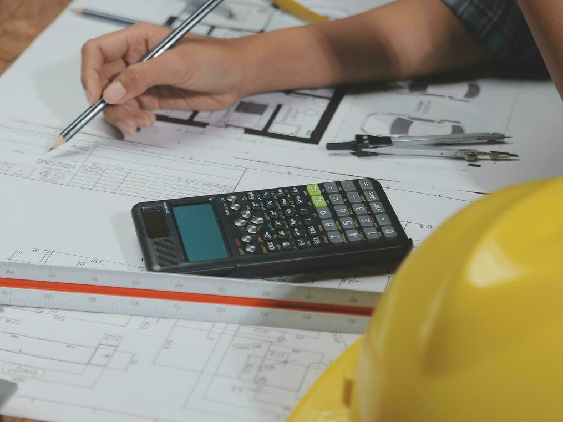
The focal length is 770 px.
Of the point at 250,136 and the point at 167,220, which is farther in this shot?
the point at 250,136

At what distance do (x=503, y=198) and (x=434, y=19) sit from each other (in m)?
0.48

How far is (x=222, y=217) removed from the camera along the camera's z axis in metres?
0.60

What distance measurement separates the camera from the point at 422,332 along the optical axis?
1.23ft

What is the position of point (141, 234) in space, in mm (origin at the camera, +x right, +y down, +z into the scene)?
(-106, 18, 582)

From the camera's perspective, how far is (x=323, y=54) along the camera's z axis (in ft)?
2.65

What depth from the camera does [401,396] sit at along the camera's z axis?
0.39 metres

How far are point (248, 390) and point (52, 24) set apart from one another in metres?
0.59

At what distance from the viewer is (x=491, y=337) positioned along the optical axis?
1.18 feet

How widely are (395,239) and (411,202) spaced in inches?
3.4

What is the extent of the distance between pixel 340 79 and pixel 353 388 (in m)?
0.43

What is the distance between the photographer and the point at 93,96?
727 millimetres

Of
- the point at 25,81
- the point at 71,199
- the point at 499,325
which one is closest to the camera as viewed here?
the point at 499,325

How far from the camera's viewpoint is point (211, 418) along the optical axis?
0.48 m

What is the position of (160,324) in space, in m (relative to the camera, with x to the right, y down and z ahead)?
(-0.09, 0.08, 0.54)

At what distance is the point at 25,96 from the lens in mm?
784

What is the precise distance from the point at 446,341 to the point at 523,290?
4 cm

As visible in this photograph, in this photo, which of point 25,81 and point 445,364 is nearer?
point 445,364

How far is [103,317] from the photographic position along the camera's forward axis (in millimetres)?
545

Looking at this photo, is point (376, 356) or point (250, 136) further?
point (250, 136)

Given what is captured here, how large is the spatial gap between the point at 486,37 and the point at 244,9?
0.98ft

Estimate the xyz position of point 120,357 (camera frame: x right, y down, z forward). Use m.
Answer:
(-0.11, 0.10, 0.52)

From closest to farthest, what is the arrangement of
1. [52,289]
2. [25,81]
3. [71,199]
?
[52,289]
[71,199]
[25,81]
